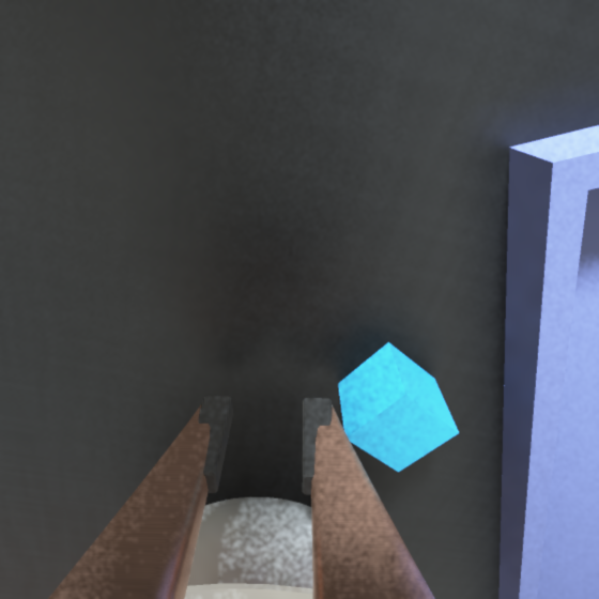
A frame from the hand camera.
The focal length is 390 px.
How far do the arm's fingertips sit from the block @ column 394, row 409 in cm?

4.0

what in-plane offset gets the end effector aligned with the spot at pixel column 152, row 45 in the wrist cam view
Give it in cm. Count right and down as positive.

(-2.3, -9.8)

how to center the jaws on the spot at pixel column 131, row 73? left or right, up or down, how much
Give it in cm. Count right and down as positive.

(-2.9, -9.3)

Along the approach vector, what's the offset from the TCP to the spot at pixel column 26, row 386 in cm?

1.2

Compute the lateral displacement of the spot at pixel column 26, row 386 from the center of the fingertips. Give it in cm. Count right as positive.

-8.8

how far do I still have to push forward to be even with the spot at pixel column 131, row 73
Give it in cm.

1.5

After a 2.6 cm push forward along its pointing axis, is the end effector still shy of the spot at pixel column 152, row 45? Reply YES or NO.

NO.

